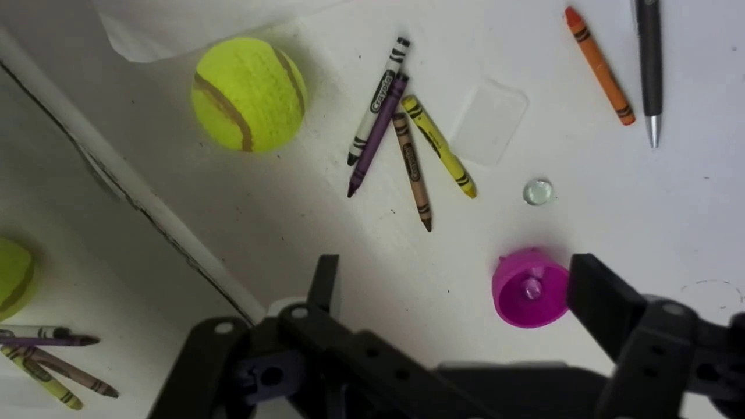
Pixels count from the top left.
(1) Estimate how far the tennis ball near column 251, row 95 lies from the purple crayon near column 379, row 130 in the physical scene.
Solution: 0.091 metres
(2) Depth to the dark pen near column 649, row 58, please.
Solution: 0.259 metres
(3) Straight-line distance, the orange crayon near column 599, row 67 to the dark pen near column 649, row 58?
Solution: 0.029 metres
